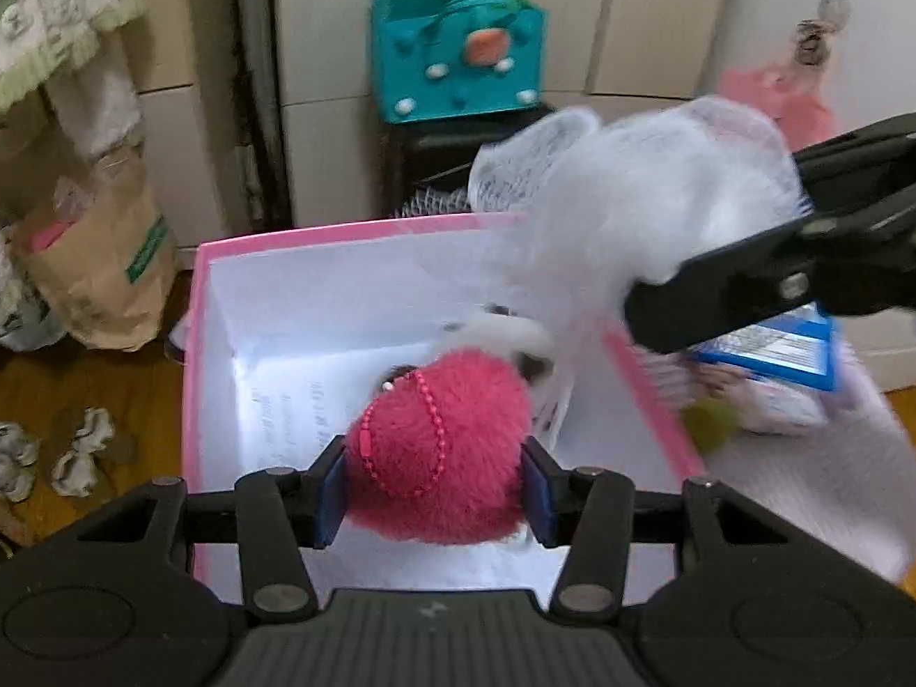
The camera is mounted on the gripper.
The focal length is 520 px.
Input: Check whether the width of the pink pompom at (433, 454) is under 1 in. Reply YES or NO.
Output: NO
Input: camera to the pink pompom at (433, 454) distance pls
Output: Around 5.2 in.
